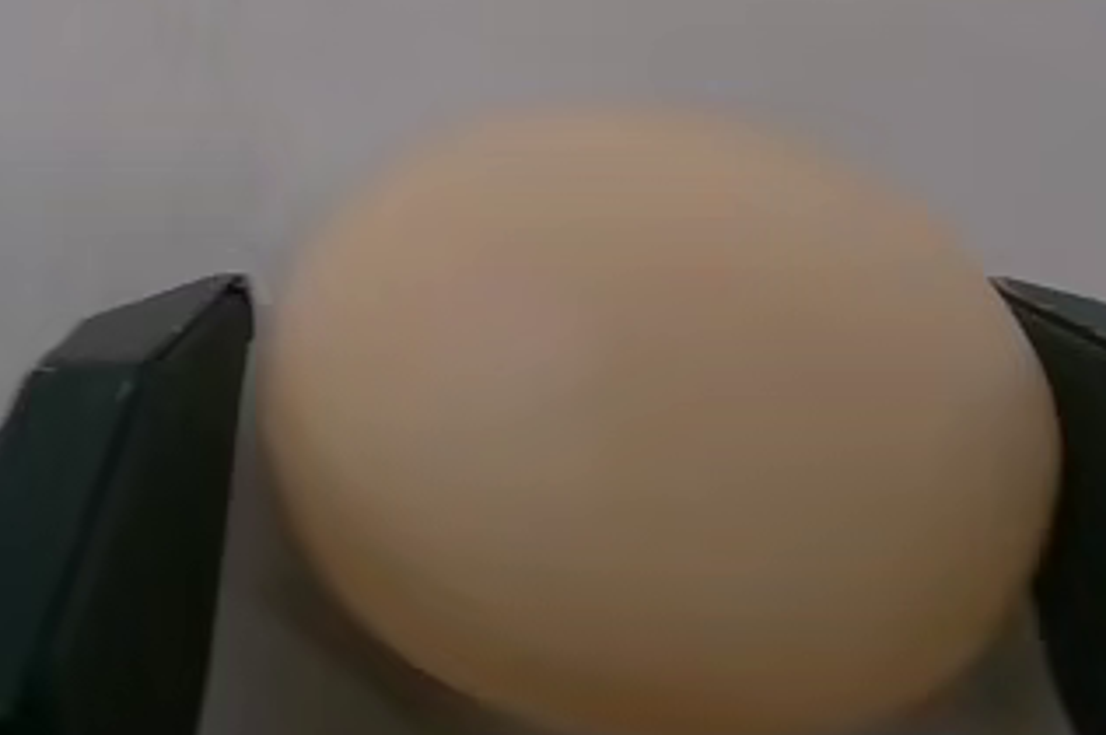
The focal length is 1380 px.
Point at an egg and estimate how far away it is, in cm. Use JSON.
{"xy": [663, 439], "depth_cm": 7.6}
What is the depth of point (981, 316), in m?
0.085
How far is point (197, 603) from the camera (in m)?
0.083
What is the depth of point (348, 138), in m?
0.112
